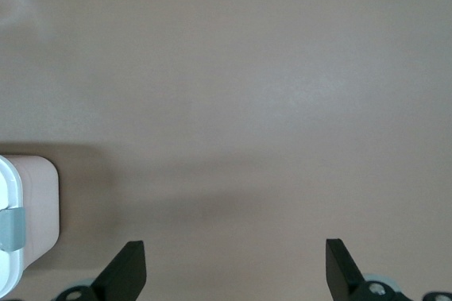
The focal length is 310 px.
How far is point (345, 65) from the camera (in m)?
0.588
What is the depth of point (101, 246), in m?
0.620
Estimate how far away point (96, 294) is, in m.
0.112
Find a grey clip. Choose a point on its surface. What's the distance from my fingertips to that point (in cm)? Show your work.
Where the fingertips would meet: pixel (236, 245), depth ≈ 16.4 cm
Grey clip: pixel (13, 224), depth ≈ 46.9 cm
Ahead = object depth − fingertip depth = 46.9 − 16.4 = 30.5 cm
Right of the fingertips ≈ -36.3 cm
Down from the fingertips ≈ 8.0 cm
Straight-line distance = √(ahead² + right² + down²) = √(30.5² + (-36.3)² + 8.0²) = 48.1 cm
